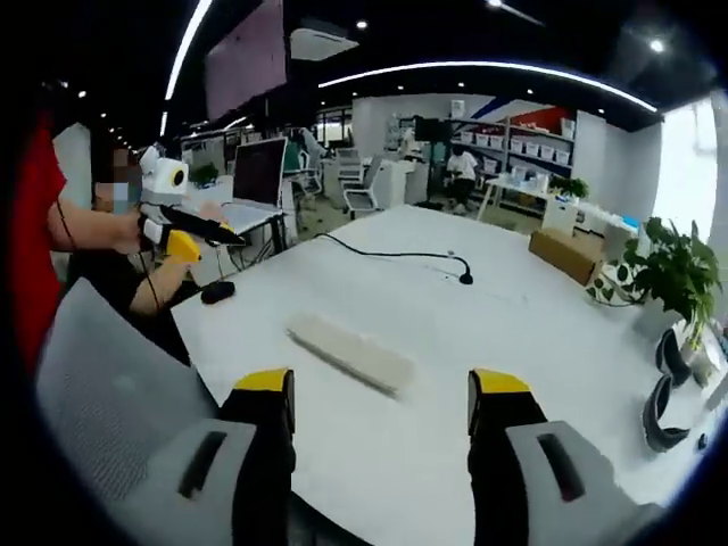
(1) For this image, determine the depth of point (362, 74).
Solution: 3.87 m.
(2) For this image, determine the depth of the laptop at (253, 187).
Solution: 0.77 m.
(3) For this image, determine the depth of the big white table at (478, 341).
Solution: 0.42 m.
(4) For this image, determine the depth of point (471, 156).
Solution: 4.17 m.
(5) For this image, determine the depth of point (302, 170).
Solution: 1.82 m.
